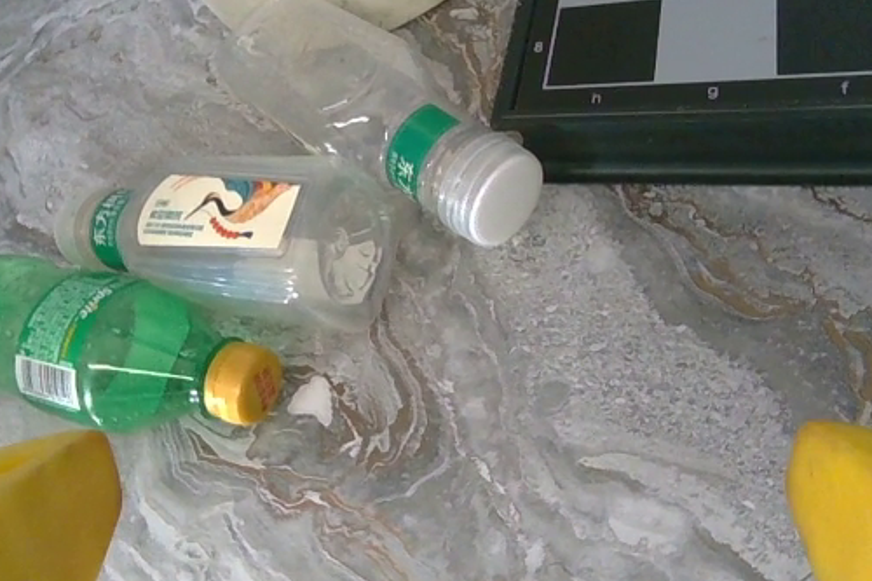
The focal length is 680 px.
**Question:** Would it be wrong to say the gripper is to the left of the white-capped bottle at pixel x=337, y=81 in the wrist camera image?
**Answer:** yes

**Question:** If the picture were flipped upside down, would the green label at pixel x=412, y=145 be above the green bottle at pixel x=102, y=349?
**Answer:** no

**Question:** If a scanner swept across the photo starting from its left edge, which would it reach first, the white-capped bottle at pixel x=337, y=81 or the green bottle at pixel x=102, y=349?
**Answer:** the green bottle

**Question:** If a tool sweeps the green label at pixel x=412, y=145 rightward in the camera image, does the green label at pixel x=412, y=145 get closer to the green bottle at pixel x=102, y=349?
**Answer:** no

